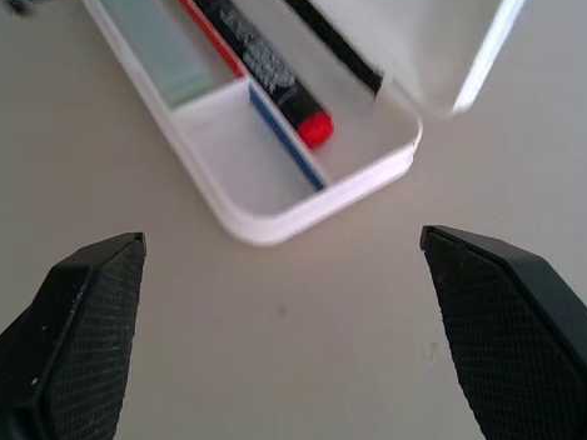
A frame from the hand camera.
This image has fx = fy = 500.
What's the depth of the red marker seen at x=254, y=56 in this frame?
Approximately 209 mm.
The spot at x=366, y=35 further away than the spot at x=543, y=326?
Yes.
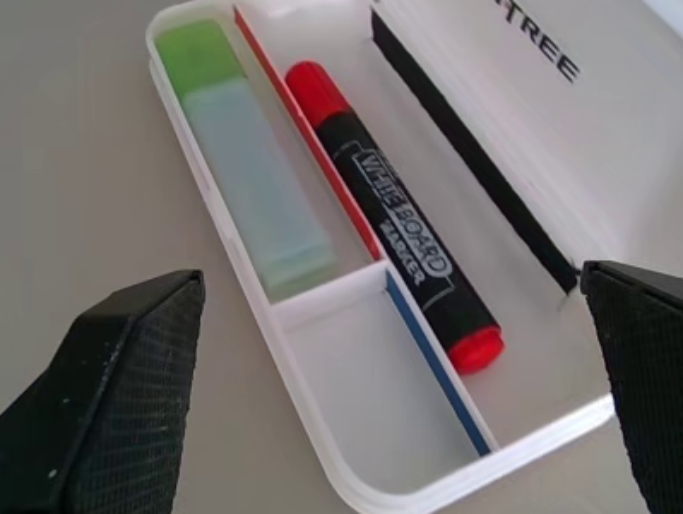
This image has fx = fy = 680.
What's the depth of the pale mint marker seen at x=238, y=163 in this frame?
Approximately 218 mm.
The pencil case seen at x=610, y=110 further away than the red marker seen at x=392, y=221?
No.
